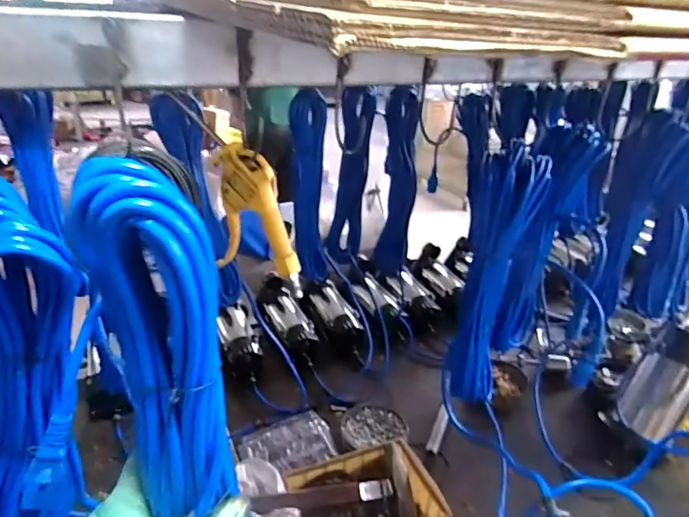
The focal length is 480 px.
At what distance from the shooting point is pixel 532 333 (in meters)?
1.258

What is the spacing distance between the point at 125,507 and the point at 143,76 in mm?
319

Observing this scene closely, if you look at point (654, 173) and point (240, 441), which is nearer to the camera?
point (654, 173)

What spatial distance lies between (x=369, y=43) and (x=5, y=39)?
0.304 metres

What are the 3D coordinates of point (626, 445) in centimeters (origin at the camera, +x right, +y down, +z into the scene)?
(59.3, 39.3, 100.3)

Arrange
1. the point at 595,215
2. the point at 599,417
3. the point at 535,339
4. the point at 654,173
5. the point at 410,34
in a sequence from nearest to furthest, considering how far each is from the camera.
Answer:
the point at 410,34, the point at 654,173, the point at 595,215, the point at 599,417, the point at 535,339

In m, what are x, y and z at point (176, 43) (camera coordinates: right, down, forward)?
(-0.137, -0.176, 0.389)

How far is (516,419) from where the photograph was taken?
43.40 inches

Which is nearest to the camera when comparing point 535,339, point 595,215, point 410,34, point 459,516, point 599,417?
point 410,34

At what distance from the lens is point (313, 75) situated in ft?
1.482

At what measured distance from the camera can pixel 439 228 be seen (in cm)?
176.6

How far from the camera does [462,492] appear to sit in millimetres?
887

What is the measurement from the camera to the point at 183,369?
0.873 feet

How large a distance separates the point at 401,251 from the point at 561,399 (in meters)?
0.542

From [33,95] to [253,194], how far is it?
38.8 cm

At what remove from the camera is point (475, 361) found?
2.137 ft

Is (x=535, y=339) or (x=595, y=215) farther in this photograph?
(x=535, y=339)

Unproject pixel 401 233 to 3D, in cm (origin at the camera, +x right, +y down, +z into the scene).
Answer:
(11.6, -5.0, 96.4)

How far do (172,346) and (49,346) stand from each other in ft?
0.604

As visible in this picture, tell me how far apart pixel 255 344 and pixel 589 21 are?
3.207 feet

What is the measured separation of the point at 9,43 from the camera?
0.343 metres

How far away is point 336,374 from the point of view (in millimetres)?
1238

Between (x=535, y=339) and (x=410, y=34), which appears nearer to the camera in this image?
(x=410, y=34)
